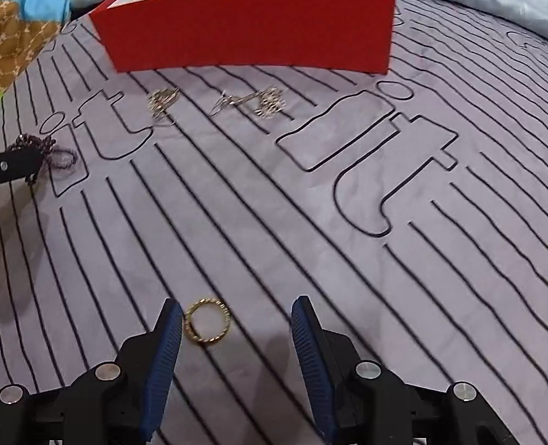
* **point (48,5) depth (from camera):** 13.5 in
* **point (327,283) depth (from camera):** 5.7 in
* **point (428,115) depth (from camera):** 7.4 in
